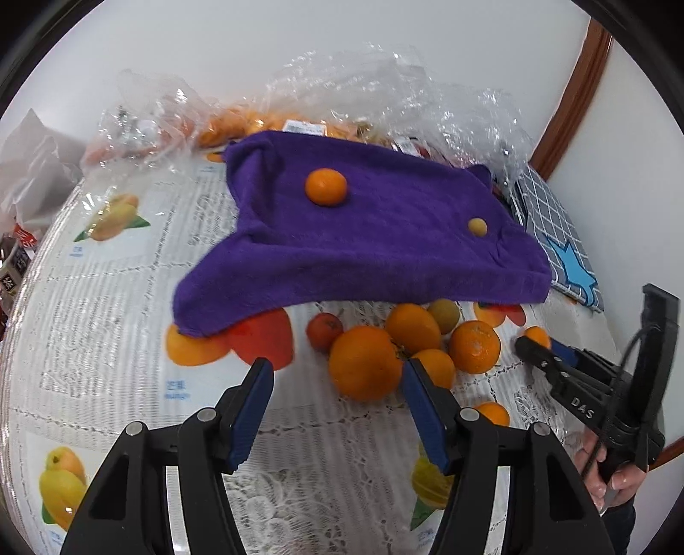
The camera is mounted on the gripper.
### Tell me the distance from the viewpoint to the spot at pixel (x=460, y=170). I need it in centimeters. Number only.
34.2

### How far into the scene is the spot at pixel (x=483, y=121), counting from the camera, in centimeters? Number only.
30.6

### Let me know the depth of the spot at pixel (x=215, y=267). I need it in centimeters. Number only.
14.0

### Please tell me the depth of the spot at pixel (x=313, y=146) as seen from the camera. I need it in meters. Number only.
0.281

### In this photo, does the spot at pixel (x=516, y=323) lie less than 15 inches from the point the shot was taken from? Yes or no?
yes

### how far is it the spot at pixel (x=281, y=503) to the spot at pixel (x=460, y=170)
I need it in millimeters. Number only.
444

